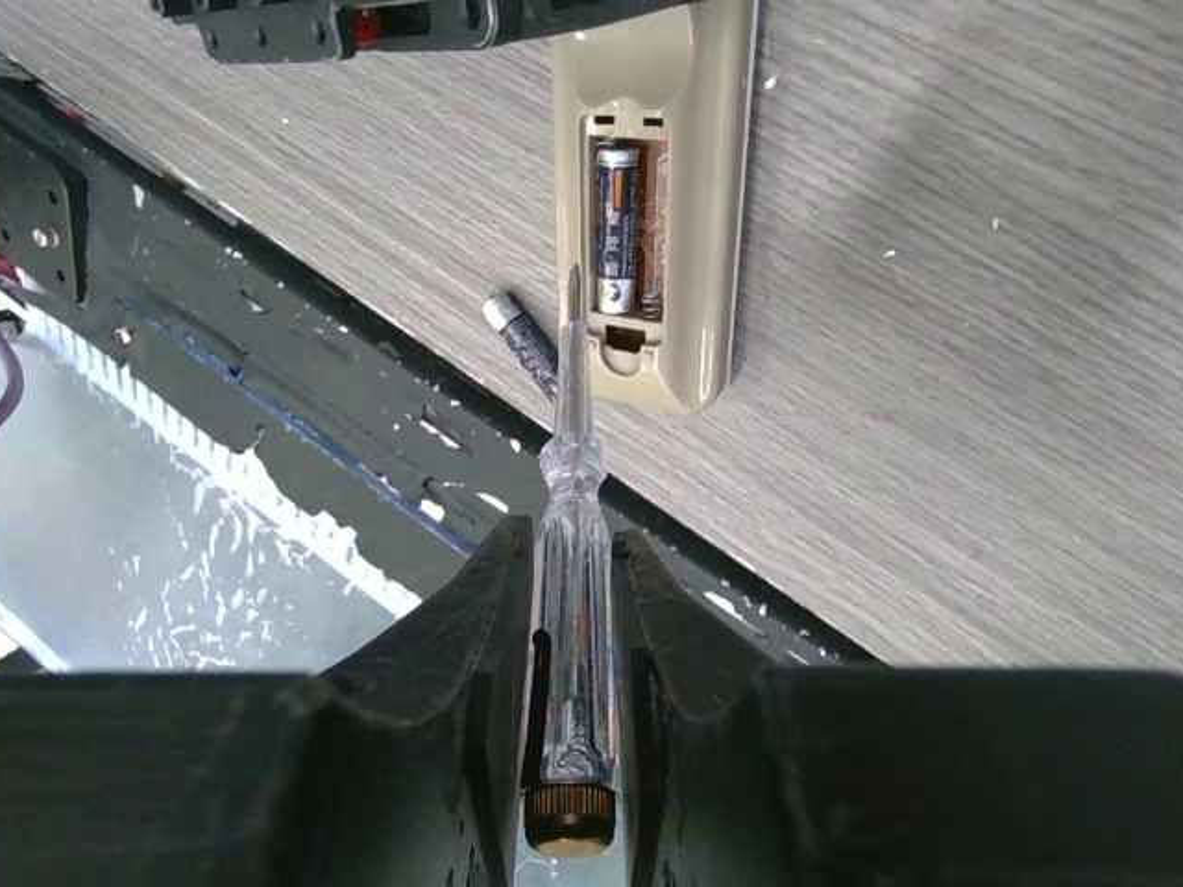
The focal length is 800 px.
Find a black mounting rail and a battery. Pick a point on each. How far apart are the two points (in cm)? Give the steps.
Black mounting rail: pixel (309, 41), depth ~ 12.4 cm
Battery: pixel (614, 156), depth ~ 19.5 cm
Difference in the image plane ~ 5.1 cm
Depth difference = 19.5 - 12.4 = 7.1 cm
Straight-line distance = sqrt(difference in the image plane**2 + depth difference**2) = sqrt(5.1**2 + 7.1**2) = 8.7 cm
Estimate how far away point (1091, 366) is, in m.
0.180
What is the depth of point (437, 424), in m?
0.300
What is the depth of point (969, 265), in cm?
18.4
